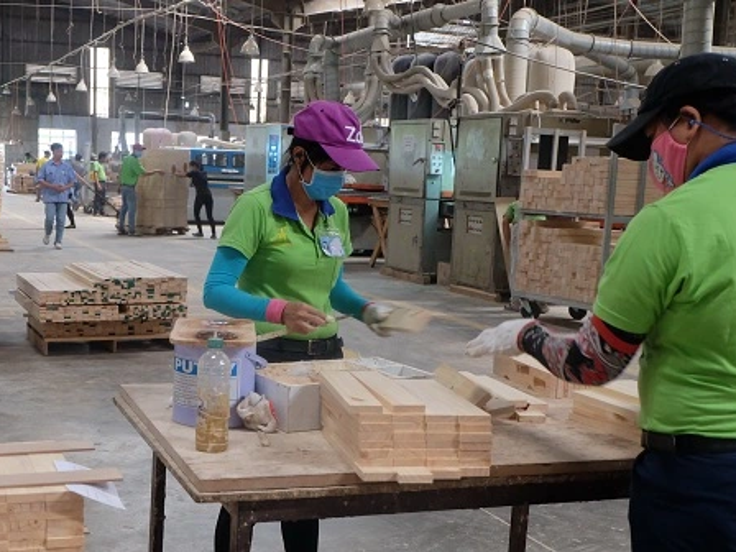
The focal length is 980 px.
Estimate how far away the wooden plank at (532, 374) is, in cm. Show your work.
Edge pixels: (495, 356), (569, 397)
Physical size ≈ 24.6 cm
Size in the image = √((569 − 495)² + (397 − 356)²) = 85 px
Distance from the camera = focal length × physical size / size in the image = 980 × 24.6 / 85 = 283.6 cm
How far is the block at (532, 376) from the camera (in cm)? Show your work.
Edge pixels: (494, 356), (568, 398)
Physical size ≈ 24.6 cm
Size in the image = √((568 − 494)² + (398 − 356)²) = 85 px
Distance from the camera = focal length × physical size / size in the image = 980 × 24.6 / 85 = 283.6 cm
